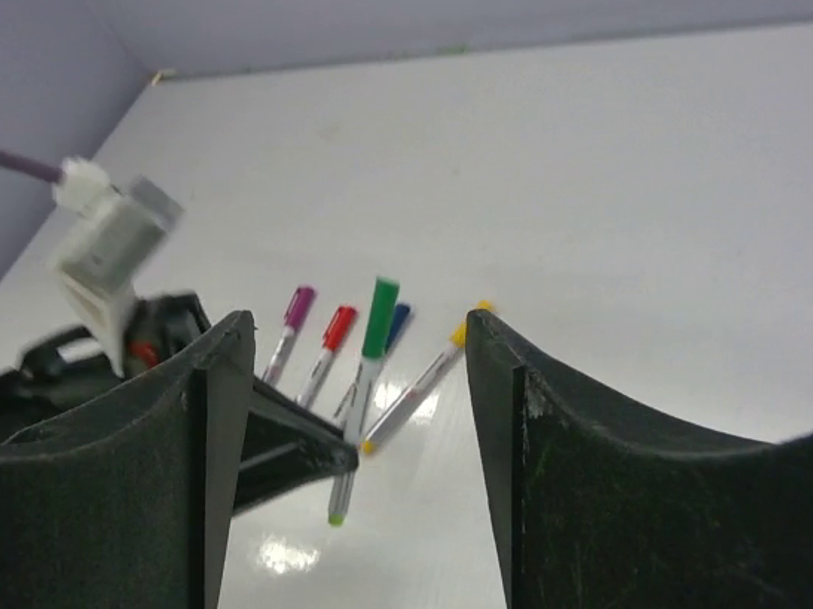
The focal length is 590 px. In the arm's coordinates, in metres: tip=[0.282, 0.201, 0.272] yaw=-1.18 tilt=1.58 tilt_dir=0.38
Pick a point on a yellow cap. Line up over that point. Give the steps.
Yellow cap: pixel (454, 337)
Spot straight below the gripper: (526, 553)
Offset right in the image ≈ -0.025 m
Offset up in the image ≈ 0.148 m
Image right, in the arm's axes = (cos(yaw), sin(yaw)) = (cos(-1.18), sin(-1.18)) = (0.381, -0.925)
Image up, in the arm's axes = (-sin(yaw), cos(yaw)) = (0.925, 0.381)
Move = offset right · image right + offset up · image up = -0.025 · (0.381, -0.925) + 0.148 · (0.925, 0.381) = (0.127, 0.080) m
Goal = tip + move = (0.282, 0.201) + (0.127, 0.080) = (0.409, 0.281) m
Distance to move = √(0.127² + 0.080²) = 0.150 m
Lined up to begin with (within 0.02 m)? 0.150 ≥ 0.02, so no
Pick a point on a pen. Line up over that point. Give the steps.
Pen: pixel (415, 394)
Spot straight below the gripper: (526, 553)
Offset right in the image ≈ -0.059 m
Offset up in the image ≈ 0.110 m
Image right, in the arm's axes = (cos(yaw), sin(yaw)) = (cos(-1.18), sin(-1.18)) = (0.381, -0.925)
Image up, in the arm's axes = (-sin(yaw), cos(yaw)) = (0.925, 0.381)
Move = offset right · image right + offset up · image up = -0.059 · (0.381, -0.925) + 0.110 · (0.925, 0.381) = (0.079, 0.096) m
Goal = tip + move = (0.282, 0.201) + (0.079, 0.096) = (0.361, 0.297) m
Distance to move = √(0.079² + 0.096²) = 0.124 m
Lined up to begin with (within 0.02 m)? 0.124 ≥ 0.02, so no
